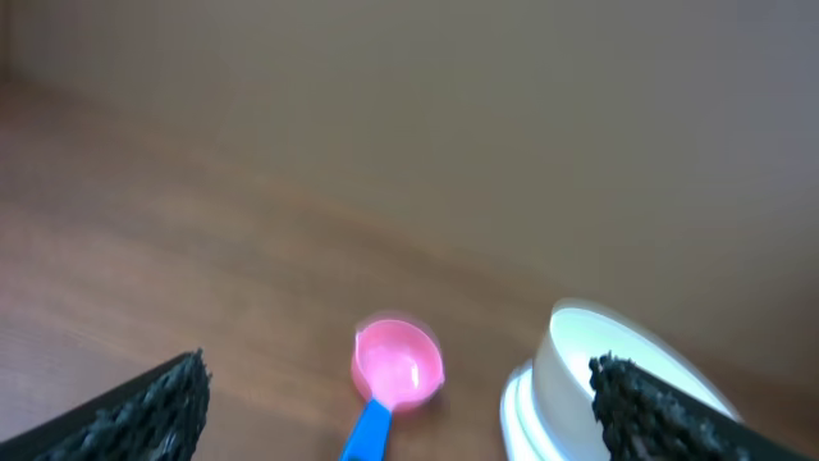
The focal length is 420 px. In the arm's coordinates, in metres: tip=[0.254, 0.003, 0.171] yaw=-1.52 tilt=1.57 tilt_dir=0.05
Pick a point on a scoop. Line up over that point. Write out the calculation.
Scoop: at (397, 366)
Spot straight below the gripper: below the image
Offset right in the image ≈ 0.067 m
Offset up in the image ≈ 0.207 m
Image right, in the arm's axes = (cos(yaw), sin(yaw)) = (cos(-1.52), sin(-1.52)) = (0.051, -0.999)
Image up, in the arm's axes = (-sin(yaw), cos(yaw)) = (0.999, 0.051)
Move = offset right * image right + offset up * image up = 0.067 * (0.051, -0.999) + 0.207 * (0.999, 0.051) = (0.210, -0.056) m
Goal = tip + move = (0.254, 0.003) + (0.210, -0.056) = (0.464, -0.053) m
Distance to move = sqrt(0.210^2 + (-0.056)^2) = 0.217 m
Lined up before the move (within 0.02 m)? 0.217 >= 0.02, so no
